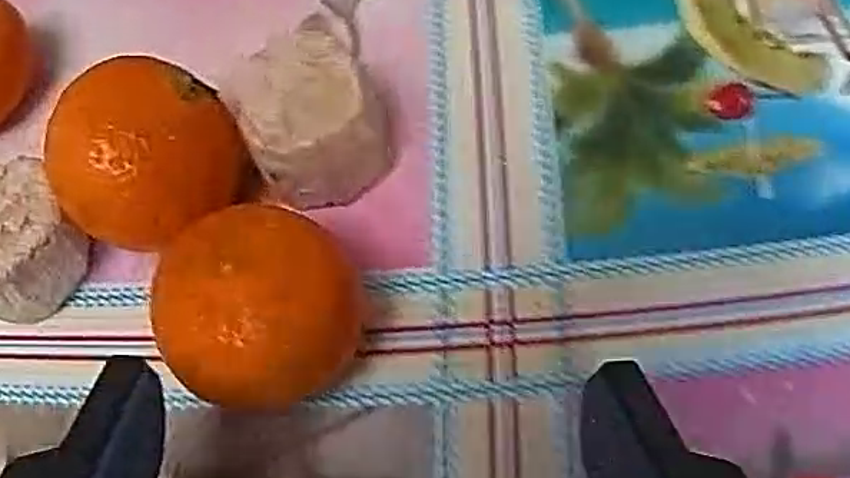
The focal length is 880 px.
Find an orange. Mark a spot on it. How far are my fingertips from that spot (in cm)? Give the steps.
Where the fingertips would meet: pixel (375, 386), depth ≈ 12.9 cm
Orange: pixel (256, 304), depth ≈ 12.5 cm
Forward = object depth − fingertip depth = 12.5 − 12.9 = -0.4 cm
Right of the fingertips ≈ -1.7 cm
Down from the fingertips ≈ -1.3 cm
Total distance = √(forward² + right² + down²) = √((-0.4)² + (-1.7)² + (-1.3)²) = 2.2 cm
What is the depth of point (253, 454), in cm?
13.6
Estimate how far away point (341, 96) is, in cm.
14.9
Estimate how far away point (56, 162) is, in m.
0.146
